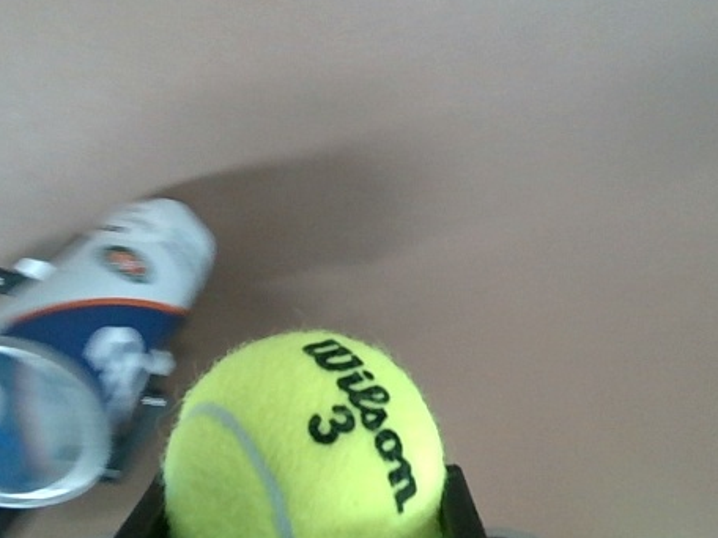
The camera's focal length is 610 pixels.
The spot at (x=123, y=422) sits 27 centimetres from the camera.
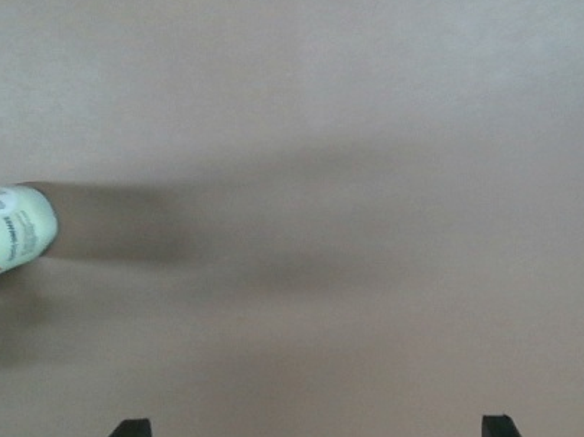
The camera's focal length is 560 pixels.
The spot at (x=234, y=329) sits 56 centimetres from the camera.
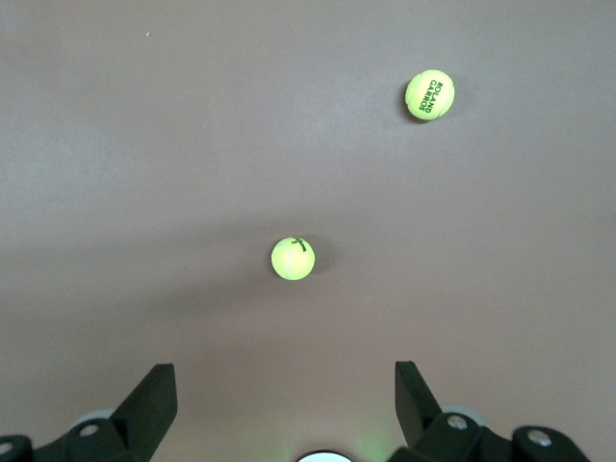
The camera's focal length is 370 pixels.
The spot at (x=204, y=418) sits 69 centimetres from the camera.
